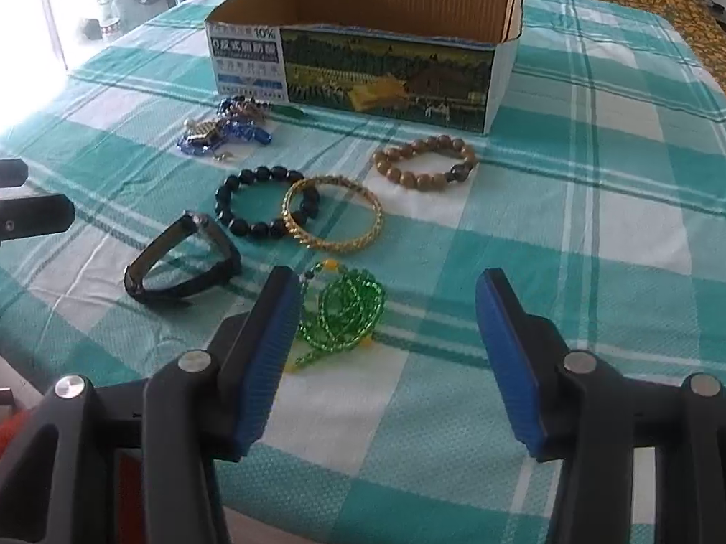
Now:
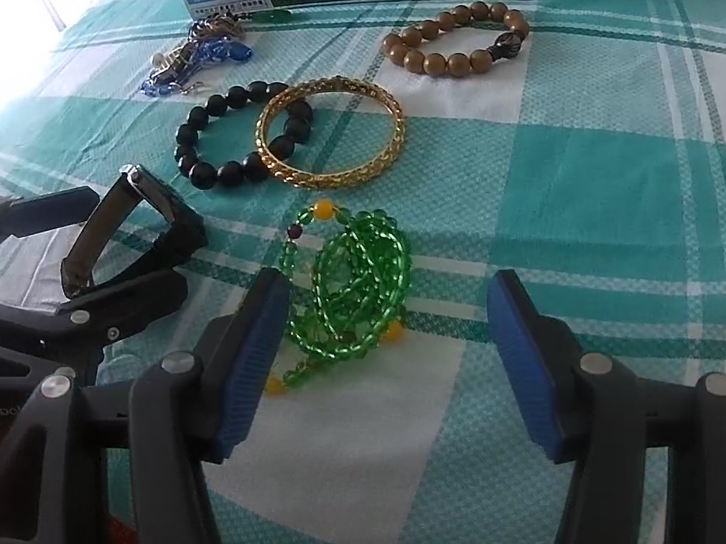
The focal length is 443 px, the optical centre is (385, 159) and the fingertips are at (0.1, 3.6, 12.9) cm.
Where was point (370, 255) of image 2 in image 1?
[358, 294]
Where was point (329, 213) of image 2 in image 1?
[333, 267]
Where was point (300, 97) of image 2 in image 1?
[312, 185]
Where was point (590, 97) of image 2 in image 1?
[508, 217]
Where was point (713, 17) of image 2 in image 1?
[620, 163]
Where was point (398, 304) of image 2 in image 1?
[371, 326]
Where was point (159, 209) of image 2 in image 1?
[217, 247]
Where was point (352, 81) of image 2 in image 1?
[350, 181]
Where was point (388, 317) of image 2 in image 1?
[364, 333]
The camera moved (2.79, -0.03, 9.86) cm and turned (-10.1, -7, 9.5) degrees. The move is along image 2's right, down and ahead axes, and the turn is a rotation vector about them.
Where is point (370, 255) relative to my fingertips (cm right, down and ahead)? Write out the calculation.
Same point in image 1: (358, 294)
Lens distortion: small
Without the rotation = (358, 294) rotated by (10.1, 7, -9.5) degrees = (428, 211)
Parallax in x = 428 - 370 = 58 px
Pixels from centre = 428 - 385 = 43 px
Depth = (focal length × move right - pixels from centre × move ahead) / parallax = (443 × 2.79 - 43 × 9.86) / 58 = (1235.97 - 423.98) / 58 = 811.99 / 58 = 14.0 cm
Right of the camera = (x - centre x) × depth / focal length = (370 - 385) × 14.0 / 443 = -0.5 cm
Down from the camera = (y - centre y) × depth / focal length = (255 - 159) × 14.0 / 443 = 3.0 cm
Offset = (right, down, depth) - fingertips = (-0.5, 3.0, 14.0) - (0.1, 3.6, 12.9) = (-0.6, -0.6, 1.1) cm
Between the fingers? maybe
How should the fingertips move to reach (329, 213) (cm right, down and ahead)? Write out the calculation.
Same point in image 1: (333, 267)
Lens distortion: small
Without the rotation = (333, 267) rotated by (10.1, 7, -9.5) degrees = (399, 189)
Parallax in x = 399 - 329 = 70 px
Pixels from centre = 399 - 385 = 14 px
Depth = (focal length × move right - pixels from centre × move ahead) / parallax = (443 × 2.79 - 14 × 9.86) / 70 = (1235.97 - 138.04) / 70 = 1097.93 / 70 = 15.7 cm
Right of the camera = (x - centre x) × depth / focal length = (329 - 385) × 15.7 / 443 = -2.0 cm
Down from the camera = (y - centre y) × depth / focal length = (213 - 159) × 15.7 / 443 = 1.9 cm
Offset = (right, down, depth) - fingertips = (-2.0, 1.9, 15.7) - (0.1, 3.6, 12.9) = (-2.1, -1.7, 2.8) cm
Between the fingers? no
